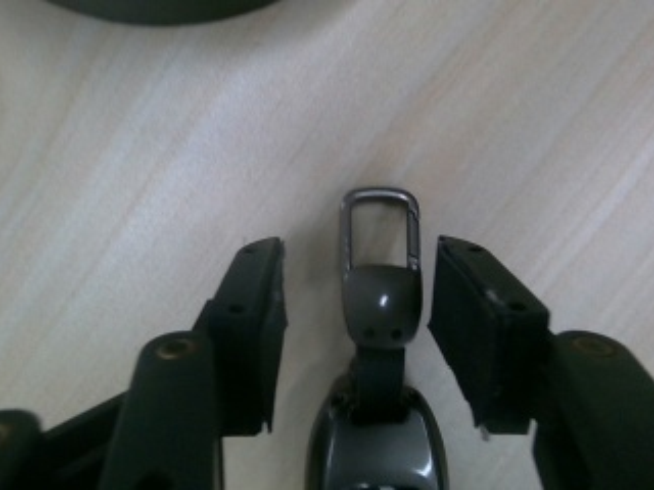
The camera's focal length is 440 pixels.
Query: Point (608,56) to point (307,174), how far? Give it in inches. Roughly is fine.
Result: It comes to 4 in.
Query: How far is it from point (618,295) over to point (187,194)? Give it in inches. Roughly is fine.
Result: Straight line: 5 in.
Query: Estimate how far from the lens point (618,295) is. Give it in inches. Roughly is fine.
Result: Its depth is about 5 in.
